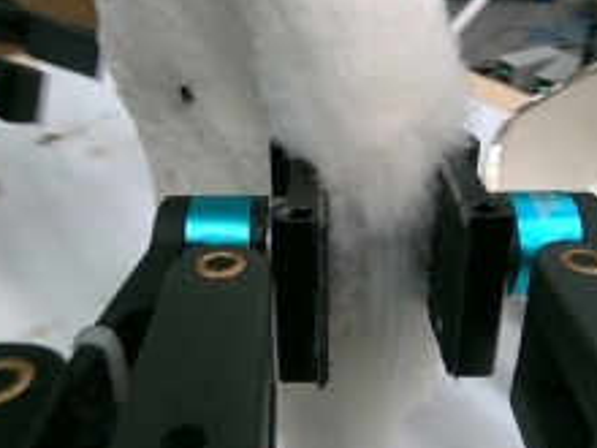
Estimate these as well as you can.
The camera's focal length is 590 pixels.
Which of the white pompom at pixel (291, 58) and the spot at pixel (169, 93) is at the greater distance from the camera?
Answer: spot at pixel (169, 93)
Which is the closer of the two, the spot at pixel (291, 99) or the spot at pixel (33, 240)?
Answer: spot at pixel (291, 99)
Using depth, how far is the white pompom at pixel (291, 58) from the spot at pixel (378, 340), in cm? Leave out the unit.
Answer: 6
